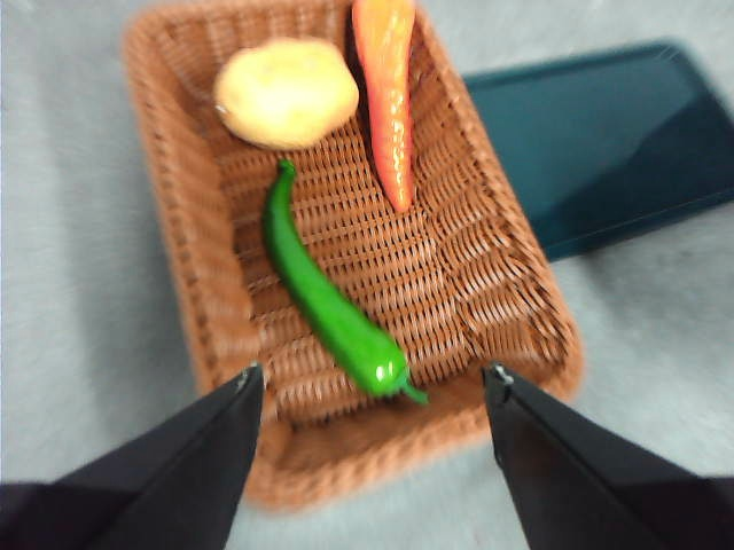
reddish-orange carrot (x, y) ... x=388, y=86
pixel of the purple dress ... Not in frame
the surface at x=356, y=34 z-depth ... 33.5 centimetres
rounded tan potato pixel ... x=286, y=93
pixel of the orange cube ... Can't see any orange cube
